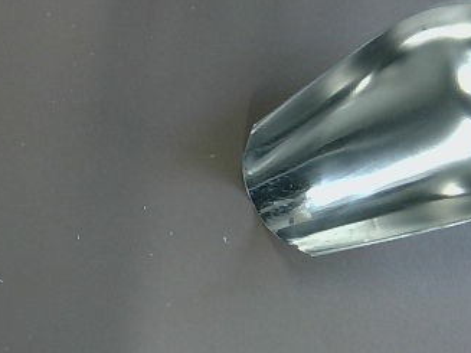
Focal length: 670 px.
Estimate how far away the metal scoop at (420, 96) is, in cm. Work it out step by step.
Actual span ≈ 9.8 cm
Edge pixels: (402, 21), (453, 225)
Apparent span = √((453 - 402)² + (225 - 21)²) = 210 px
Distance = focal length × actual span / apparent span = 670 × 9.8 / 210 = 31.3 cm
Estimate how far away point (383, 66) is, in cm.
31.2
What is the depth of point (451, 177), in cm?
31.0
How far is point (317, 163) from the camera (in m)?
0.32
